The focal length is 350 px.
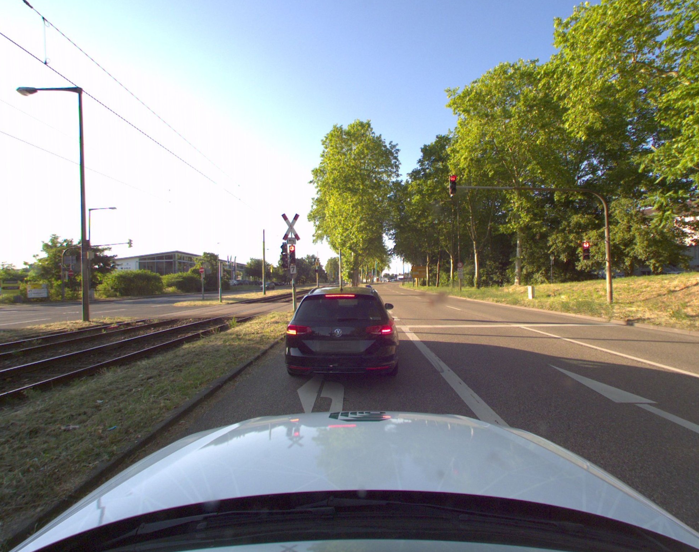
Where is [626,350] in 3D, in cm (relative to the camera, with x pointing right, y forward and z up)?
(587, 724, -156)

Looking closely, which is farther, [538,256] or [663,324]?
[538,256]

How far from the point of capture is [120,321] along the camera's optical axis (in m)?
15.4

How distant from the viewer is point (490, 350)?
24.7 feet

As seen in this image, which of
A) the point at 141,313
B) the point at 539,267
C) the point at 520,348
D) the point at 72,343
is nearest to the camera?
the point at 520,348

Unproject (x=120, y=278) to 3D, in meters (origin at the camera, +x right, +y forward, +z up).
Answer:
(-30.67, 46.67, -0.35)

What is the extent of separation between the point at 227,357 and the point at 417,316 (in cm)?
969

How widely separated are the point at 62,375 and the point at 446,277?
7131 cm

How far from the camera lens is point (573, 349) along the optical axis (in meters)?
7.57

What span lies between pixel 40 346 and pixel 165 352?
5.00 metres

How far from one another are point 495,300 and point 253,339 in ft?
64.8

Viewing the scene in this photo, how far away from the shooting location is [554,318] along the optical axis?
13.7 metres

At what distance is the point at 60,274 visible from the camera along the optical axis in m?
34.6

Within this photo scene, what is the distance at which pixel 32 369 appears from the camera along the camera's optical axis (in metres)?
6.84

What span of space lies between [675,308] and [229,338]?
46.6 ft

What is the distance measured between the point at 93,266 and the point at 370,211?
109 ft

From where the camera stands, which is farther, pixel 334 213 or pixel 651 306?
pixel 334 213

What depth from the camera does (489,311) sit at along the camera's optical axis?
17.2 m

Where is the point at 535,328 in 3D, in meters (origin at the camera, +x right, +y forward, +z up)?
(5.87, 10.81, -1.63)

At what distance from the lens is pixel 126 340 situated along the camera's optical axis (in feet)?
34.9

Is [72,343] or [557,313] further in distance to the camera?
[557,313]

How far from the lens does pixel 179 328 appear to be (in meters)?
12.3

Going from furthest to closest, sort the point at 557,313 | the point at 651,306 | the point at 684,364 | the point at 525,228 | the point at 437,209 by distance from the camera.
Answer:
the point at 437,209, the point at 525,228, the point at 557,313, the point at 651,306, the point at 684,364
